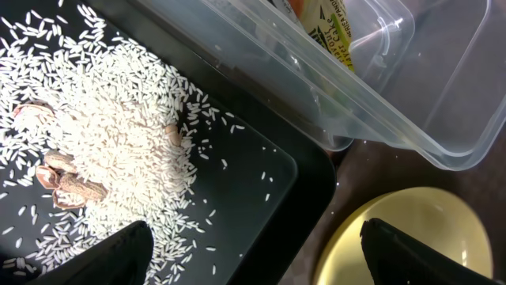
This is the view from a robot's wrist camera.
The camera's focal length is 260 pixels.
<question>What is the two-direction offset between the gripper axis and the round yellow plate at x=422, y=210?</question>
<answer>right by 0.161 metres, down by 0.092 metres</answer>
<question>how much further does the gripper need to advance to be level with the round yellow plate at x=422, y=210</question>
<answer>0.120 metres</answer>
